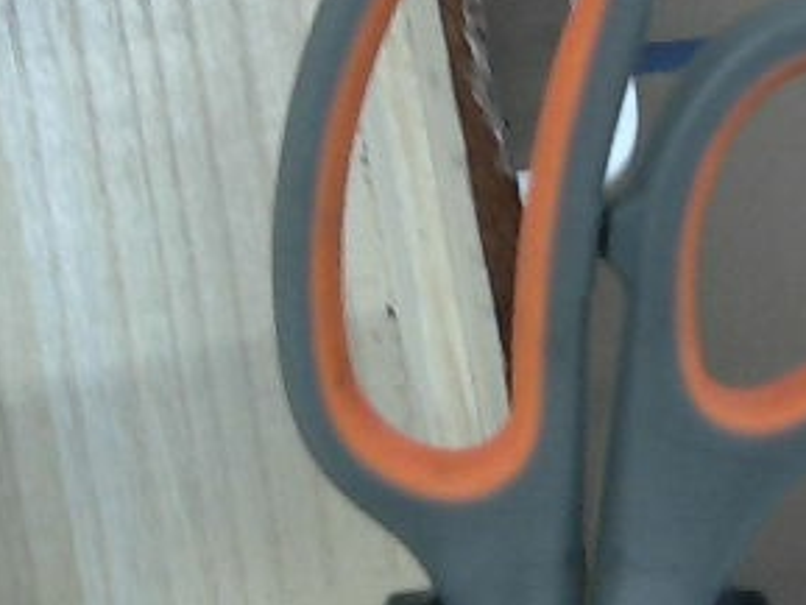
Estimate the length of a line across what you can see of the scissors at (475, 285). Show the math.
Real size ≈ 6.7 cm
Opposite edges: (278, 161), (793, 485)
Apparent size = √((793 − 278)² + (485 − 161)²) = 608 px
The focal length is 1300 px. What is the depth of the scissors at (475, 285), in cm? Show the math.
Depth = focal length × real size / apparent size = 1300 × 6.7 / 608 = 14.3 cm
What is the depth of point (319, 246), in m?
0.142
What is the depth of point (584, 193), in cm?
13.6
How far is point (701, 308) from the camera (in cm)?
41.5
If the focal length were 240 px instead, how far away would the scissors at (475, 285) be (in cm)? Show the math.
Depth = focal length × real size / apparent size = 240 × 6.7 / 608 = 2.6 cm
